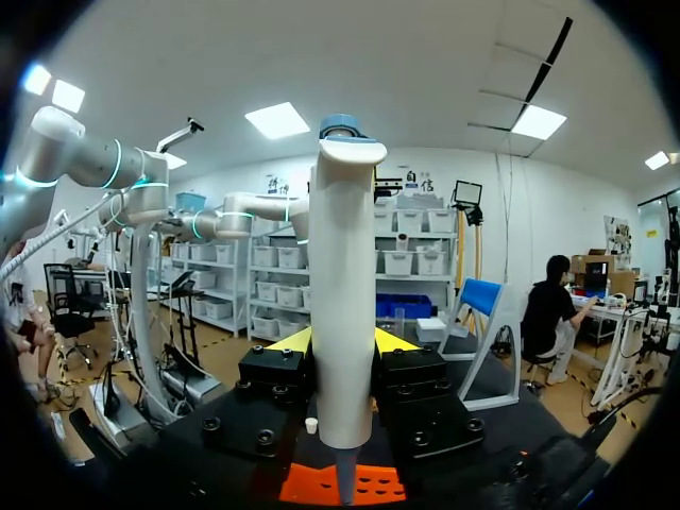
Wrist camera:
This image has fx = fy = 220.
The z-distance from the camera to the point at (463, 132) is 2.2 m.
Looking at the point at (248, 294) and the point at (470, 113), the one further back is the point at (248, 294).
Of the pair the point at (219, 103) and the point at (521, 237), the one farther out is the point at (521, 237).
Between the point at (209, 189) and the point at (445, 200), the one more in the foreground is the point at (445, 200).
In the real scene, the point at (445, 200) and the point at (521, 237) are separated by 1.2 m, point to point.
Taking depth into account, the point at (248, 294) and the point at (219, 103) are 2.3 m apart.
